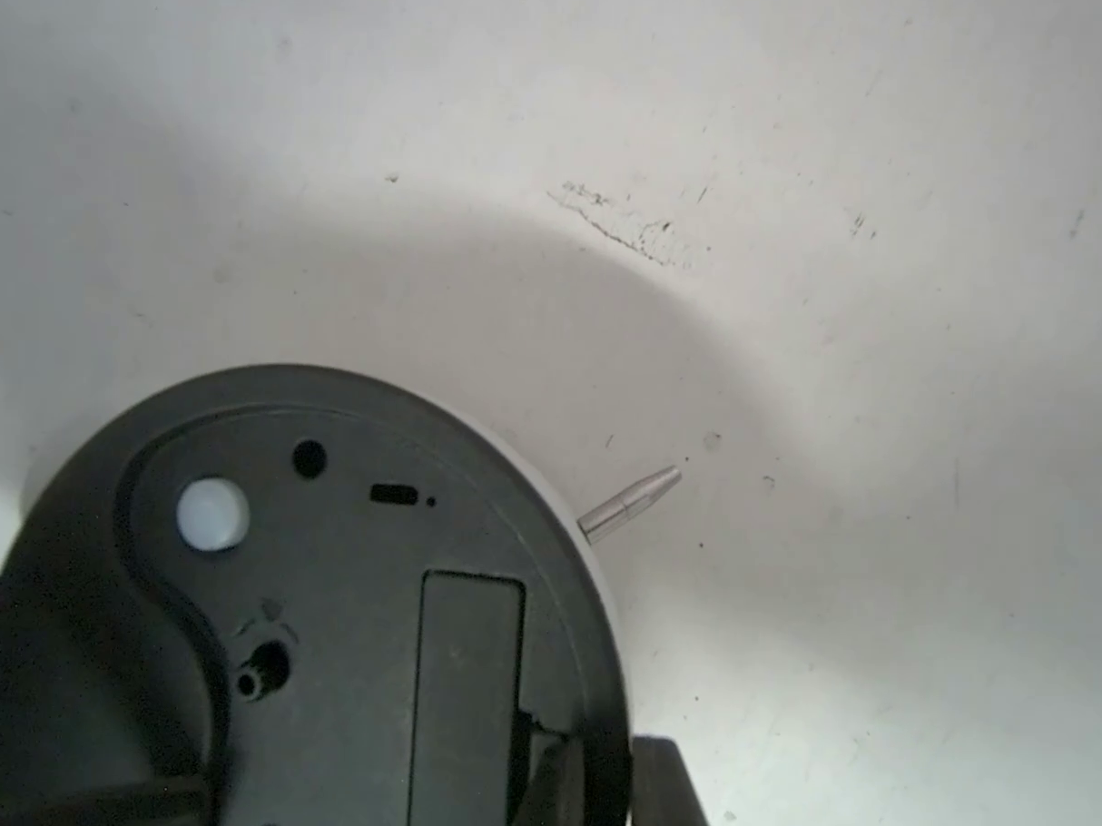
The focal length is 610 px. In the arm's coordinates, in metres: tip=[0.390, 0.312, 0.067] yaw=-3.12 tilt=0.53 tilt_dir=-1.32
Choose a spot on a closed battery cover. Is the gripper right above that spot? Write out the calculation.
Closed battery cover: at (466, 743)
Spot straight below the gripper: (580, 641)
Error right in the picture ≈ -0.014 m
Error up in the picture ≈ 0.000 m
Picture right, in the arm's axes = (cos(yaw), sin(yaw)) = (cos(-3.12), sin(-3.12)) = (-1.000, -0.022)
Picture up, in the arm's axes = (-sin(yaw), cos(yaw)) = (0.022, -1.000)
Move = error right * picture right + error up * picture up = -0.014 * (-1.000, -0.022) + 0.000 * (0.022, -1.000) = (0.014, 0.000) m
Target = tip + move = (0.390, 0.312) + (0.014, 0.000) = (0.404, 0.312) m
Length of the move = sqrt(0.014^2 + 0.000^2) = 0.014 m
Lined up (within 0.02 m)? 0.014 < 0.02, so yes
